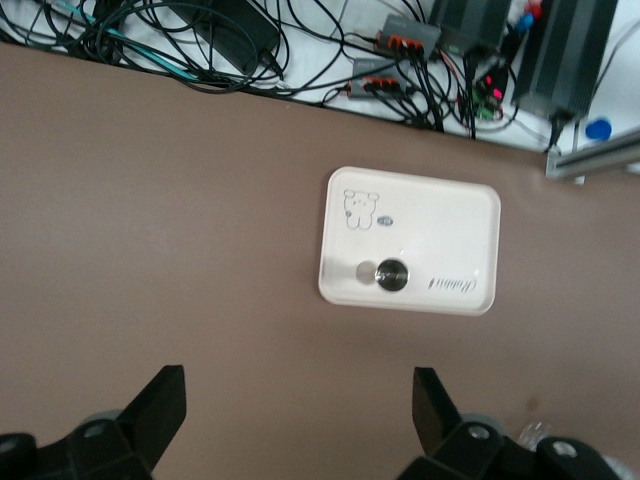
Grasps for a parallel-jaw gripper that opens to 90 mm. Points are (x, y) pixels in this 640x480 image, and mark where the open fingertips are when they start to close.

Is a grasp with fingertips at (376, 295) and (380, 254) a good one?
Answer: Yes

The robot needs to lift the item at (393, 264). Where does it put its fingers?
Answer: [[382, 297], [387, 252]]

